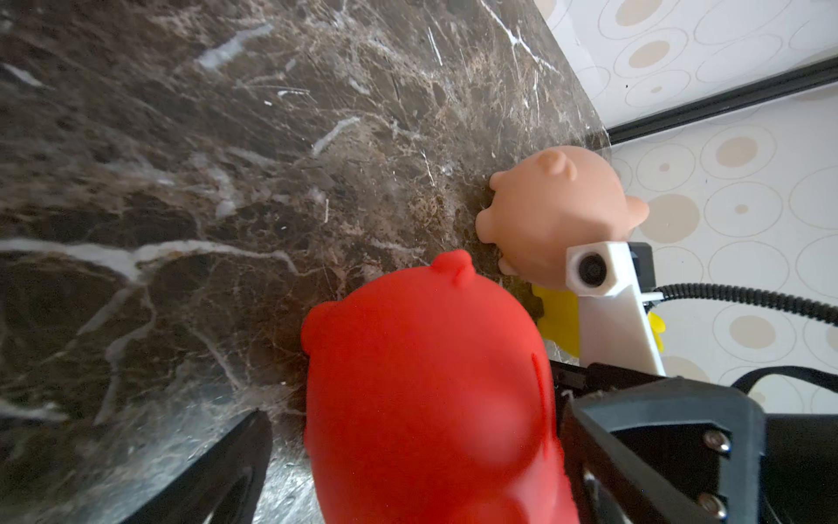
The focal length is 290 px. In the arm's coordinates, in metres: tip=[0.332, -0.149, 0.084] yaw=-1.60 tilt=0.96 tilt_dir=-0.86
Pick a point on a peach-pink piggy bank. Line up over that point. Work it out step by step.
Peach-pink piggy bank: at (560, 206)
Spot straight below the gripper: (415, 427)
Offset right in the picture ≈ 0.154 m
Offset up in the picture ≈ 0.102 m
Picture right, in the arm's axes = (cos(yaw), sin(yaw)) = (cos(-1.60), sin(-1.60)) = (-0.029, -1.000)
Picture up, in the arm's axes = (-sin(yaw), cos(yaw)) = (1.000, -0.029)
Move = offset right · picture right + offset up · picture up = 0.154 · (-0.029, -1.000) + 0.102 · (1.000, -0.029) = (0.098, -0.157) m
New position = tip + move = (0.332, -0.149) + (0.098, -0.157) = (0.430, -0.306) m
Distance to move = √(0.098² + (-0.157)²) = 0.185 m
Already lined up (within 0.02 m)? 0.185 ≥ 0.02, so no
